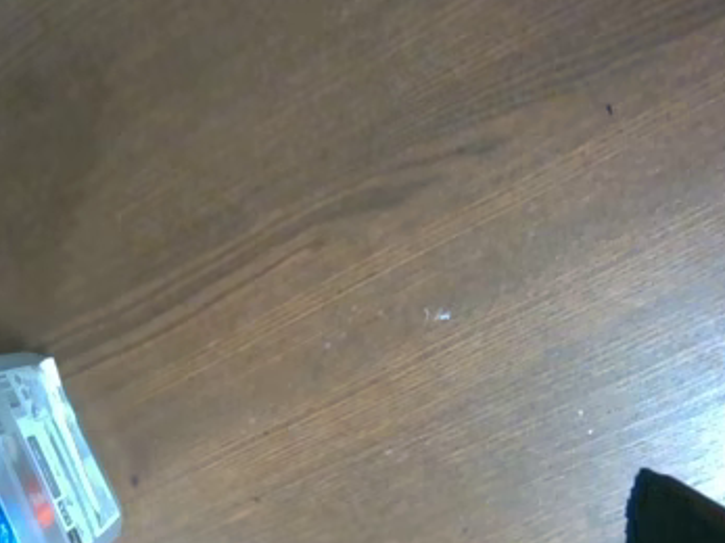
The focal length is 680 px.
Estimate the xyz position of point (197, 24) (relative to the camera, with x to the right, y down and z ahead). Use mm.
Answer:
(-87, -131, 348)

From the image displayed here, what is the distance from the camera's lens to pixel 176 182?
34.8 centimetres

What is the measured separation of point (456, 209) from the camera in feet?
1.13

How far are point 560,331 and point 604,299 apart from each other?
0.03 meters

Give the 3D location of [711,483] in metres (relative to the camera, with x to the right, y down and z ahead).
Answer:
(0.158, 0.098, 0.339)

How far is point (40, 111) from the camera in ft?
1.15

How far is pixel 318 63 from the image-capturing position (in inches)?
13.62

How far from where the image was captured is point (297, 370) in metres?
0.34

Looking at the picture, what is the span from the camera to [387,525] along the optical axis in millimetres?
344

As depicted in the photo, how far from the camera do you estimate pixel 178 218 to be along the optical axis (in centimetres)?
34.8

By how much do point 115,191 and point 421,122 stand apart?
6.40 inches

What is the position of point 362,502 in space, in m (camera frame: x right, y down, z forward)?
(-0.001, 0.116, 0.344)

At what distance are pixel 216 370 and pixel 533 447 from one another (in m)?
0.16

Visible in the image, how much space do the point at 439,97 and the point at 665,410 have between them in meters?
0.18

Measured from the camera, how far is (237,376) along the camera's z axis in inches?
13.63

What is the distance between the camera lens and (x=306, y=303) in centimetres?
34.5

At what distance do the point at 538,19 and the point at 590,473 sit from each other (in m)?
0.22

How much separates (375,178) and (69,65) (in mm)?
177
